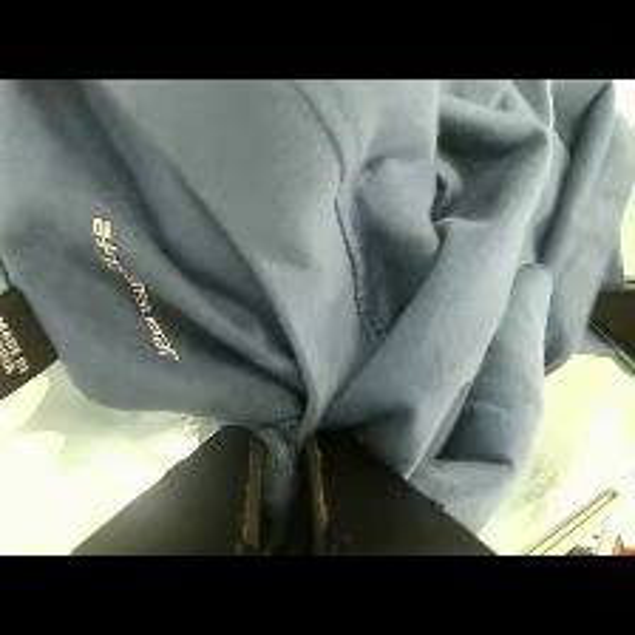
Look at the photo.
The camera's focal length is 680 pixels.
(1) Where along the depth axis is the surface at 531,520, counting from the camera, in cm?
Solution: About 54.4 centimetres.
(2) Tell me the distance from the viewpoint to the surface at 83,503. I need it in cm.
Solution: About 20.8 centimetres.
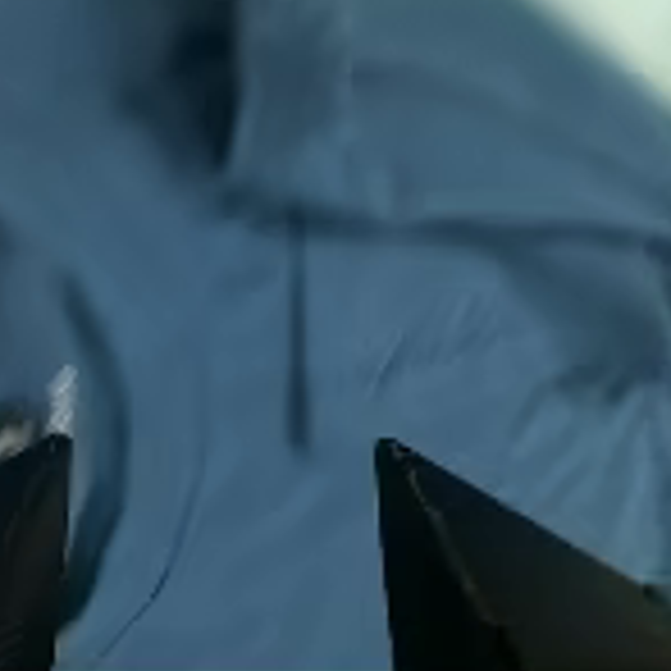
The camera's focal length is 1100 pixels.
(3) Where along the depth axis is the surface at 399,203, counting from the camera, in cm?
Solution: About 31.4 centimetres.
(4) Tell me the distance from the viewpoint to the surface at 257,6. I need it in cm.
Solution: About 26.6 centimetres.
